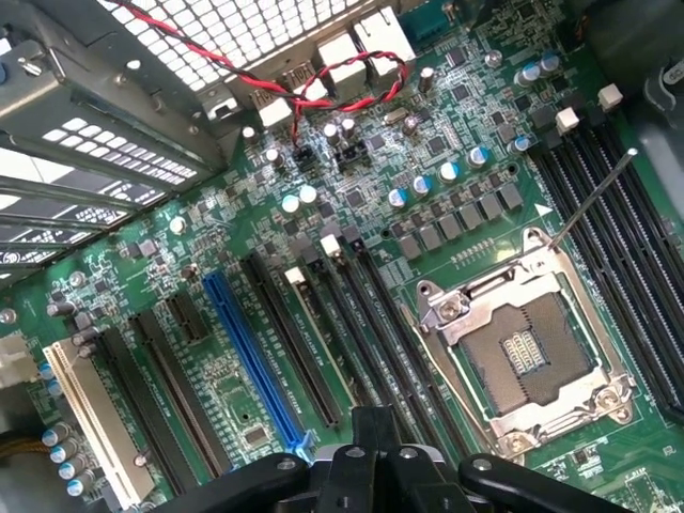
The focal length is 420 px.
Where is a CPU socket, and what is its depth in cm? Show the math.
Location: (516, 339)
Opposite edges: (483, 276), (565, 432)
Size in the image = sqrt((565 - 483)^2 + (432 - 276)^2) = 176 px
Actual size: about 8.4 cm
Depth = focal length * actual size / size in the image = 420 * 8.4 / 176 = 20.0 cm
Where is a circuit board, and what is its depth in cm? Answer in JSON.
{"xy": [627, 464], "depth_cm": 20.0}
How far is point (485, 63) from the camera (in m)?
0.200
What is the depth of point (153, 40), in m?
0.129
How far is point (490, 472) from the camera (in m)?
0.088
